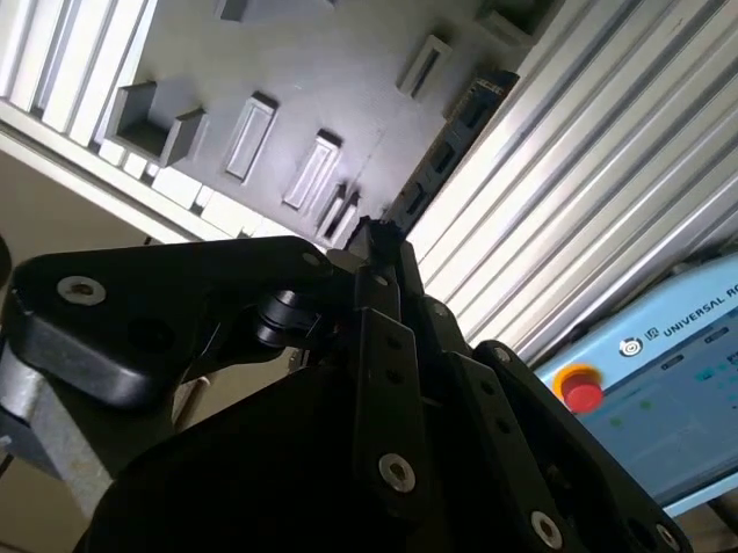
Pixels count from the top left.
the ribbed bench at (602,206) → the grey tray at (299,79) length: 9 inches
the grey tray at (299,79) range from camera: 11 inches
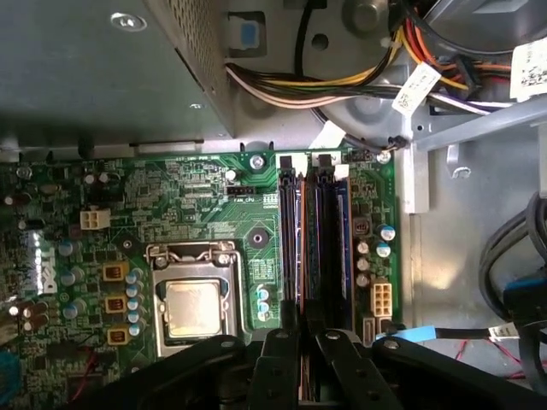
the processor socket at (192,308) → the metal case wall at (428,179) length: 6 inches
the metal case wall at (428,179) range from camera: 8 inches
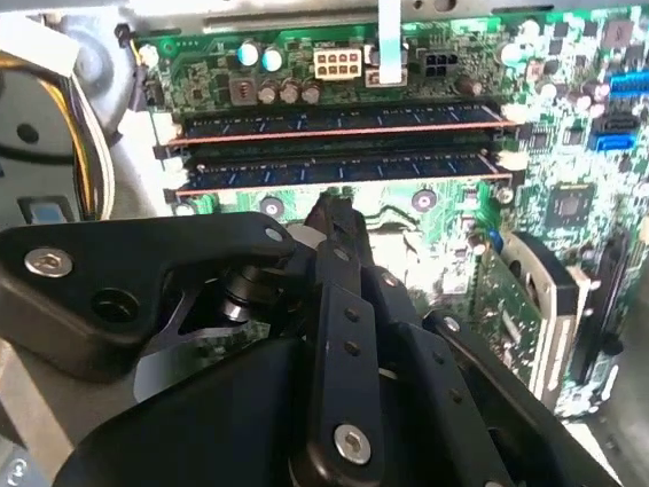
the twin stick at (336,128) → the spot at (286,298) length: 3 inches
the spot at (62,277) range from camera: 3 inches
